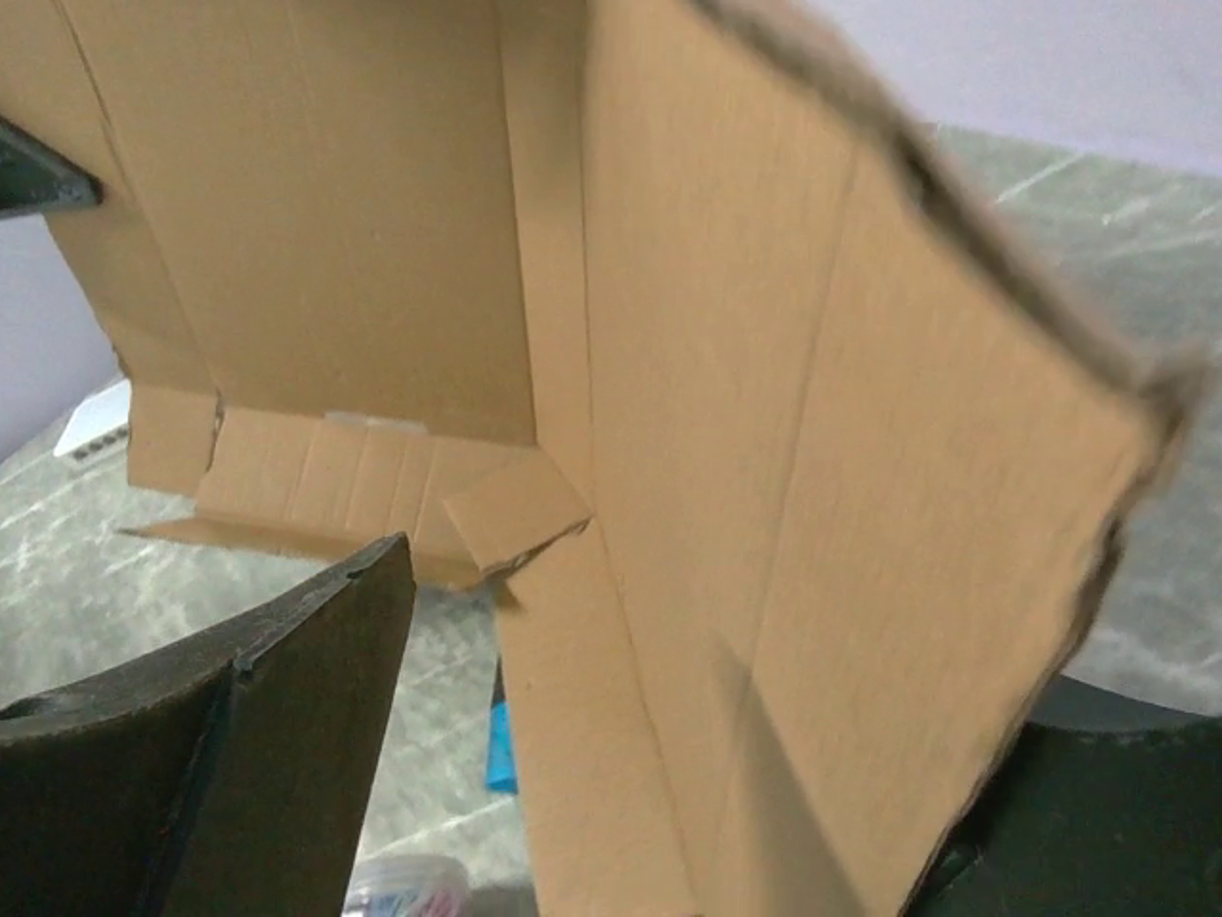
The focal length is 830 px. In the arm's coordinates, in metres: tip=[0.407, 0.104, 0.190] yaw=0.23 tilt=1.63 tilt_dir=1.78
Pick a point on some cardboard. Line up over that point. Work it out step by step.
Cardboard: pixel (568, 300)
Spot straight below the gripper: (828, 864)
Offset right in the image ≈ -0.056 m
Offset up in the image ≈ 0.201 m
Image right, in the arm's axes = (cos(yaw), sin(yaw)) = (cos(0.23), sin(0.23)) = (0.974, 0.228)
Image up, in the arm's axes = (-sin(yaw), cos(yaw)) = (-0.228, 0.974)
Move = offset right × image right + offset up × image up = -0.056 × (0.974, 0.228) + 0.201 × (-0.228, 0.974) = (-0.100, 0.183) m
New position = tip + move = (0.407, 0.104) + (-0.100, 0.183) = (0.307, 0.287) m
Length of the move = √((-0.100)² + 0.183²) = 0.209 m
Lined up before the move (within 0.02 m)? 0.209 ≥ 0.02, so no
